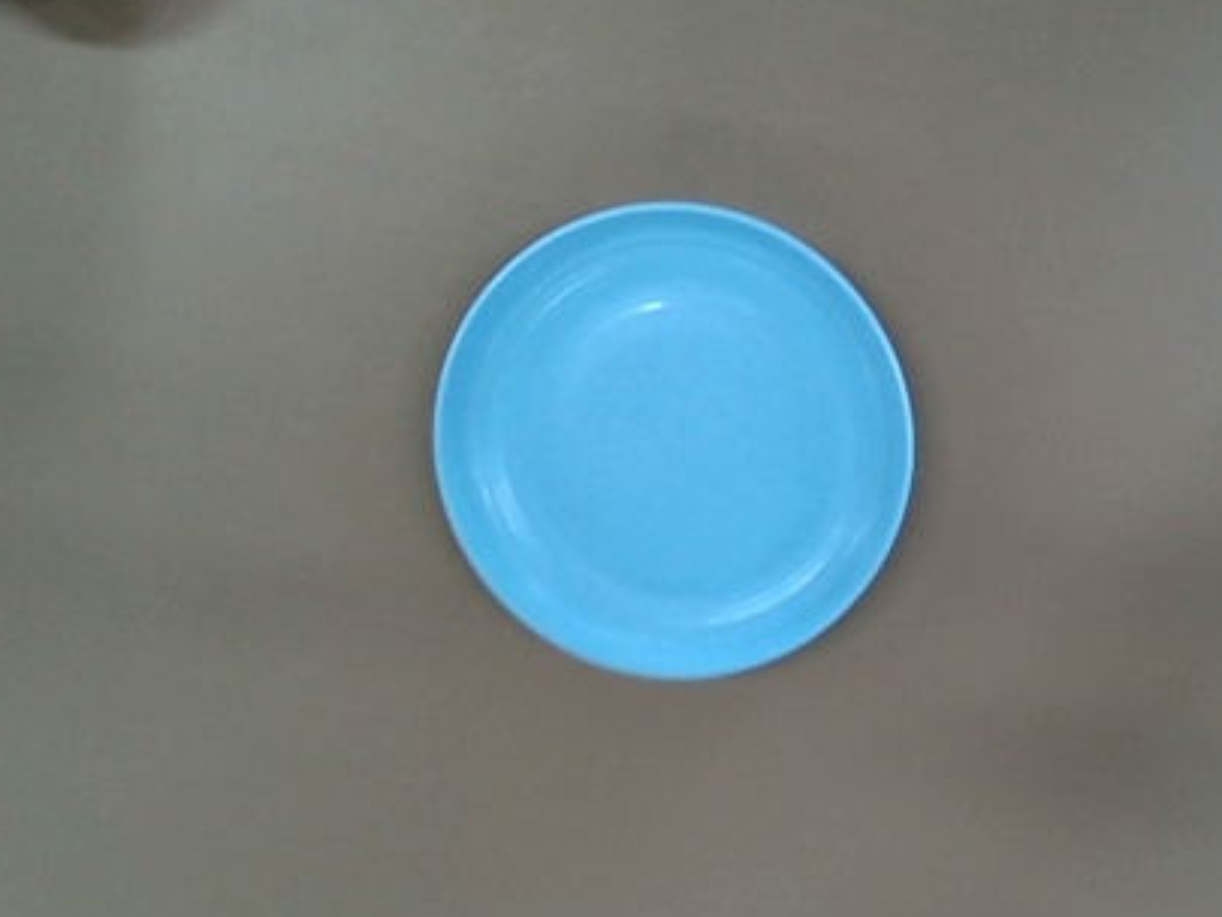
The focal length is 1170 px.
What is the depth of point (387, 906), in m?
0.563
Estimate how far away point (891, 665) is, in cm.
52.6
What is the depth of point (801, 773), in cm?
54.0
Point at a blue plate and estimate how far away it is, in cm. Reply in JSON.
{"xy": [677, 432], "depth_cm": 50.0}
